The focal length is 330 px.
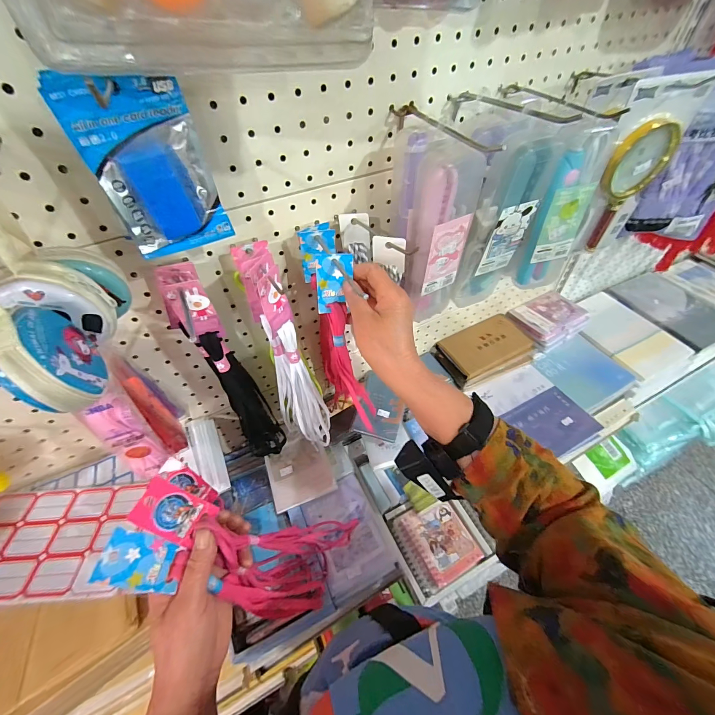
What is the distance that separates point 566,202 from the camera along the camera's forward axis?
362 millimetres

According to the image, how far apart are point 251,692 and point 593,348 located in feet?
2.931

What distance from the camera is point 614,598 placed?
0.738 feet

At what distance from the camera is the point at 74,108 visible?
0.212 meters

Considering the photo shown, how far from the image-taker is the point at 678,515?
126.2cm

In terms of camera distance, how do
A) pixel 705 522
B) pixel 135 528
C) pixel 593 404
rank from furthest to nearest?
pixel 705 522
pixel 593 404
pixel 135 528

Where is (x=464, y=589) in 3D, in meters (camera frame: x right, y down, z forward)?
(0.226, 0.486, 0.702)

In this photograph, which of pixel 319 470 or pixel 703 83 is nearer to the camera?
pixel 703 83

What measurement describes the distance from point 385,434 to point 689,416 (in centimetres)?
91.4

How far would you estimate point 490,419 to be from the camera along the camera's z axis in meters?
0.330

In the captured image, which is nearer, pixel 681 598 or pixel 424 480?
pixel 681 598

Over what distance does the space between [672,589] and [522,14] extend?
1.715ft

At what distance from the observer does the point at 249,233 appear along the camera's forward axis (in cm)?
35.7

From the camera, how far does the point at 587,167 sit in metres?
0.345

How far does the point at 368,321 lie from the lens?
12.52 inches

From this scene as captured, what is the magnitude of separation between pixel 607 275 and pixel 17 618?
1.259 m

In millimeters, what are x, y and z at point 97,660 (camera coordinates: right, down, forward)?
(-262, 305, 345)

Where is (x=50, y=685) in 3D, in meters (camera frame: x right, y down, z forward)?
(-0.295, 0.315, 0.332)

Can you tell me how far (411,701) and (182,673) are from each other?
17.7cm

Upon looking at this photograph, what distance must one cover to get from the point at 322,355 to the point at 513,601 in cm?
38.5

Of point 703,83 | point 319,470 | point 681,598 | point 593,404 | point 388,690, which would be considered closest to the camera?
point 681,598

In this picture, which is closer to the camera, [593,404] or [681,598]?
[681,598]

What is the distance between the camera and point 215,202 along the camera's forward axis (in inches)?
11.25
